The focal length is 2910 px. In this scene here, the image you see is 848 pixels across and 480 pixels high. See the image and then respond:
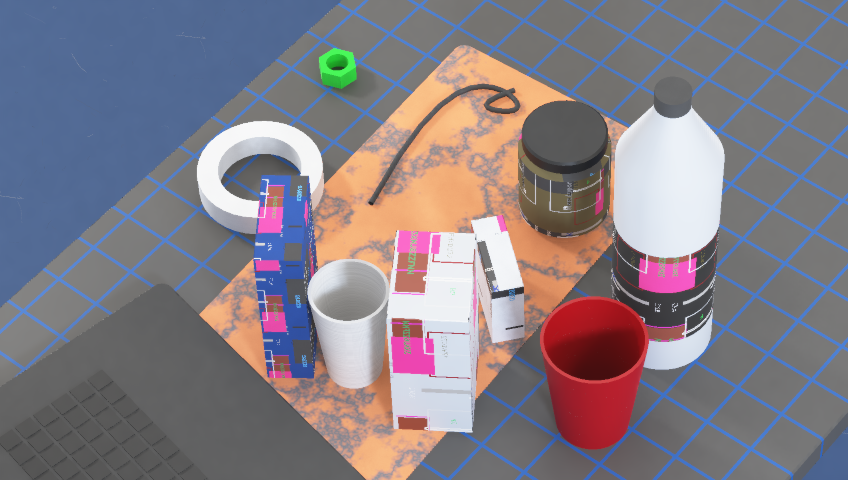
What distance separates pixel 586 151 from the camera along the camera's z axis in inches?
99.25

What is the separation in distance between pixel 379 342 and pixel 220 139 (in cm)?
29.9

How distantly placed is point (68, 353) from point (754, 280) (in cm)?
60.3

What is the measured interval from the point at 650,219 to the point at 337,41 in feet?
1.685

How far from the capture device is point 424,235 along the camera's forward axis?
7.875 ft

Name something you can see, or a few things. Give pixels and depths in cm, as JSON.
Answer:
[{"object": "bottle", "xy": [668, 224], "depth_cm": 234.7}, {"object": "box", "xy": [499, 280], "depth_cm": 247.3}]

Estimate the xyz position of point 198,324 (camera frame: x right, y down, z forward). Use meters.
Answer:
(-0.196, 0.074, 2.532)

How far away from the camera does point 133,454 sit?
244.7 cm

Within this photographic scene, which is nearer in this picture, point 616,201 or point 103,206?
point 616,201

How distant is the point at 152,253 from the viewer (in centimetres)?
259.9

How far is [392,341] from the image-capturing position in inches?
93.39

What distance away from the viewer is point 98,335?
8.295ft

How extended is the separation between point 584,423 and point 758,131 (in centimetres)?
39.6

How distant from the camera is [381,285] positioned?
8.028ft

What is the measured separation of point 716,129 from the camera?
2.670 metres

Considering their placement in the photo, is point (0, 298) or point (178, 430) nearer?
point (178, 430)

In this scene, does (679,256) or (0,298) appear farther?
(0,298)

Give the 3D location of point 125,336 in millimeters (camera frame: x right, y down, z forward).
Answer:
(-259, 84, 2527)
